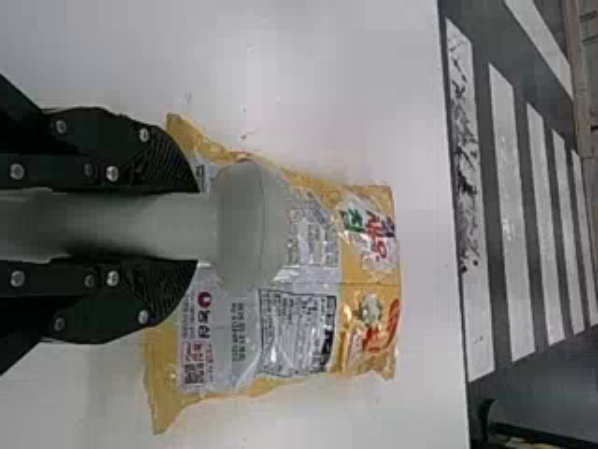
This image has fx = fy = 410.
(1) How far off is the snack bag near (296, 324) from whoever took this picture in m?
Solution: Around 0.3 meters
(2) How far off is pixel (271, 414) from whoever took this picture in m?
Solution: Around 0.3 meters
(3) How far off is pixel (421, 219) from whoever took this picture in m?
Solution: Around 0.5 meters
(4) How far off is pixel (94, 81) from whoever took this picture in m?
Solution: Around 0.3 meters
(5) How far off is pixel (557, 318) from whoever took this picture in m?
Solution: Around 3.7 meters
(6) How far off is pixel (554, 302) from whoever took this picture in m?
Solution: Around 3.6 meters
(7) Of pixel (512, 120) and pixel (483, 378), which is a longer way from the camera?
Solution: Pixel (512, 120)
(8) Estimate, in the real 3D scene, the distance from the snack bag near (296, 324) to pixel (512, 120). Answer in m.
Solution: Around 3.7 meters
